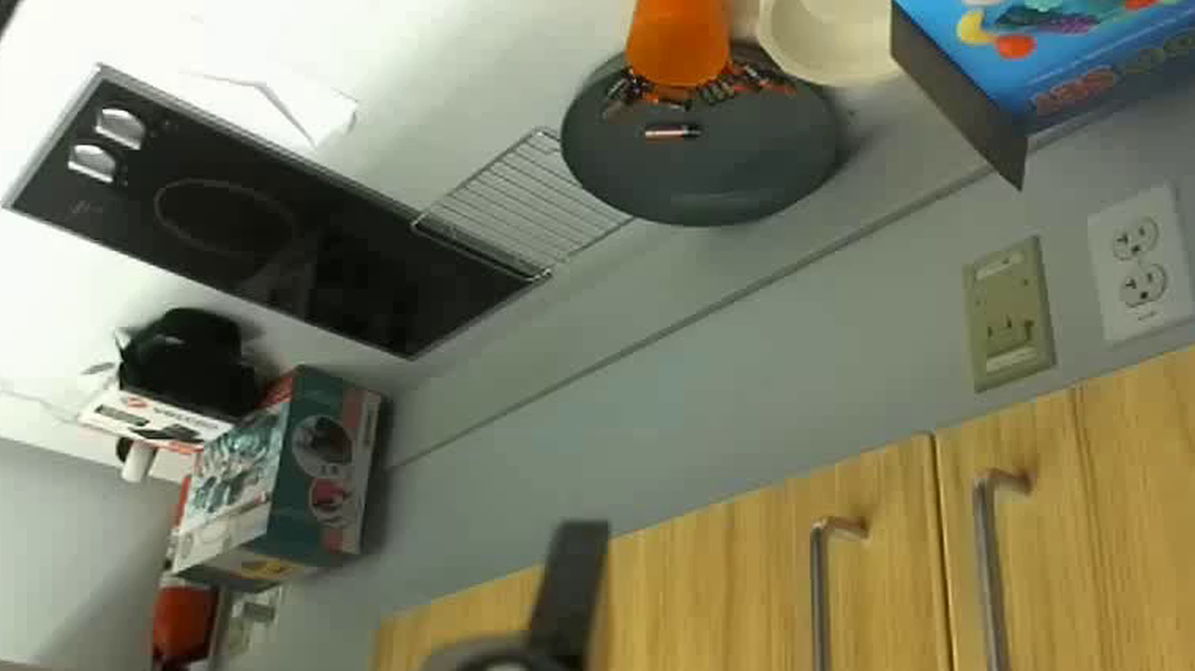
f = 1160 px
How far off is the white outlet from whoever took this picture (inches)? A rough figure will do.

34 in.

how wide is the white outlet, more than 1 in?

Yes.

